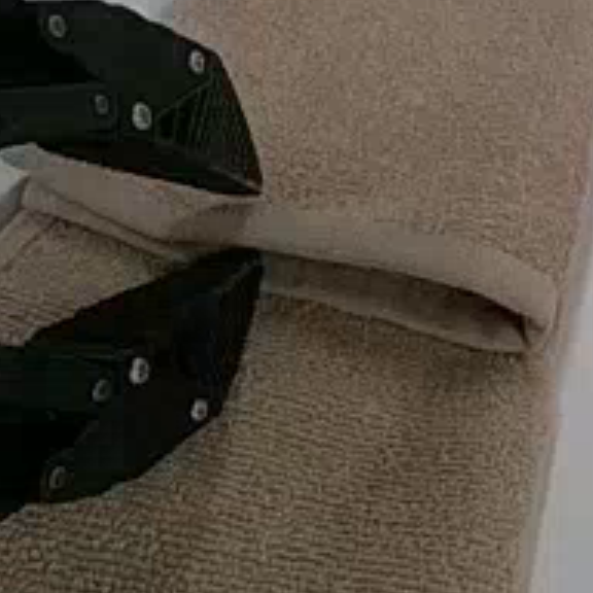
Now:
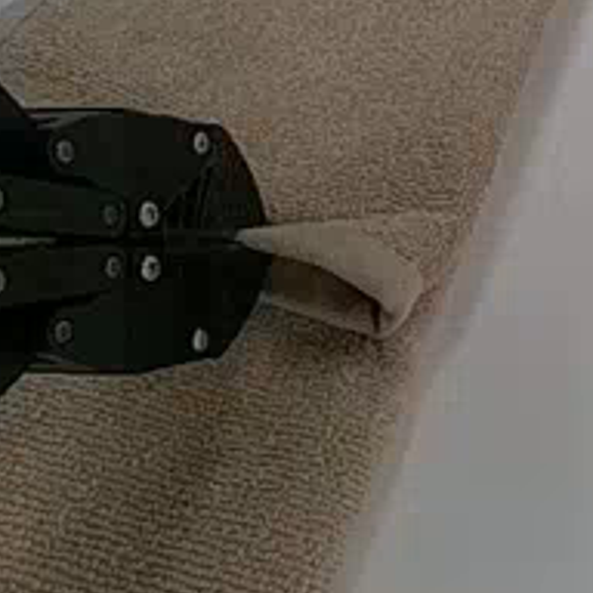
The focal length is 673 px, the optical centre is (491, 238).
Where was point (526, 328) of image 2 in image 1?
out of view
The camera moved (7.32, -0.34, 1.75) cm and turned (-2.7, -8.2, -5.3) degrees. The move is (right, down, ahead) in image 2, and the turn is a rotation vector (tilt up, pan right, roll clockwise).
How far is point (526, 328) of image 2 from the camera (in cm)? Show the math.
In image 1: out of view, so can't triangulate
Estimated depth ≈ 20.9 cm
